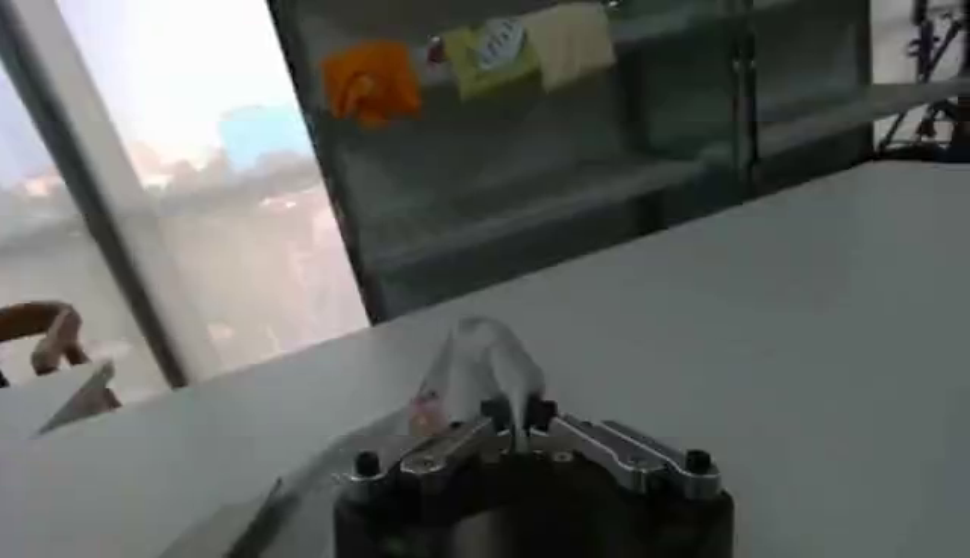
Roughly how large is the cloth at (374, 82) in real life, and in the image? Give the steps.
True size ≈ 17.6 cm
Endpoints: (330, 97), (412, 71)
Apparent size = √((412 - 330)² + (97 - 71)²) = 86 px
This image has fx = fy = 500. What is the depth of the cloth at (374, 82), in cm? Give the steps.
Depth = focal length · true size / apparent size = 500 · 17.6 / 86 = 102.3 cm
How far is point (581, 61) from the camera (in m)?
1.130
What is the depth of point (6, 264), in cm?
147.6
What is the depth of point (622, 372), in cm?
40.1
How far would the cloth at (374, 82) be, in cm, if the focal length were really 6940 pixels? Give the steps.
Depth = focal length · true size / apparent size = 6940 · 17.6 / 86 = 1420.3 cm
